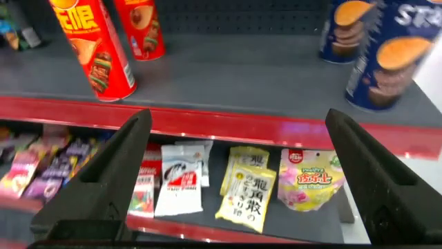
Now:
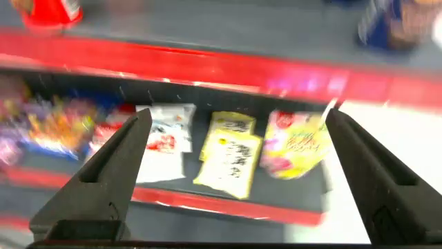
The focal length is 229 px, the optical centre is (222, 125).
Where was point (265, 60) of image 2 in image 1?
[271, 118]
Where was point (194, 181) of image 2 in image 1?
[216, 215]
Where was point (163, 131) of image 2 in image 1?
[185, 167]
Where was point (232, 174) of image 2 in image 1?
[250, 207]
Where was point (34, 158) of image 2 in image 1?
hidden
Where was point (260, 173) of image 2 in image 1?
[278, 206]
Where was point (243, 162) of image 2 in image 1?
[260, 196]
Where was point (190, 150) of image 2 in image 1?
[208, 184]
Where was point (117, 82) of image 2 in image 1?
hidden
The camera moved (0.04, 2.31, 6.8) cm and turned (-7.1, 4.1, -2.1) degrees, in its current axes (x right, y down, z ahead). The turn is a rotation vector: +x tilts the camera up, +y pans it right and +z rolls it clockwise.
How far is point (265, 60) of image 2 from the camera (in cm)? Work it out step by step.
In image 1: (271, 118)
Lens distortion: small
Without the rotation = (271, 118) rotated by (7.1, -4.1, 2.1) degrees = (255, 91)
Shift in y = 91 − 60 = 31 px
Pixels from centre = 91 − 125 = -34 px
Depth = (focal length × move down − pixels from centre × move ahead) / shift = (229 × 2.31 − (-34) × 6.8) / 31 = (528.99 − (-231.2)) / 31 = 760.19 / 31 = 24.5 cm
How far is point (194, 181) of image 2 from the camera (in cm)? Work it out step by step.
In image 1: (216, 215)
Lens distortion: small
Without the rotation = (216, 215) rotated by (7.1, -4.1, 2.1) degrees = (197, 183)
Shift in x = 197 − 194 = 3 px, too small to triangulate
Estimated depth ≈ 59.7 cm
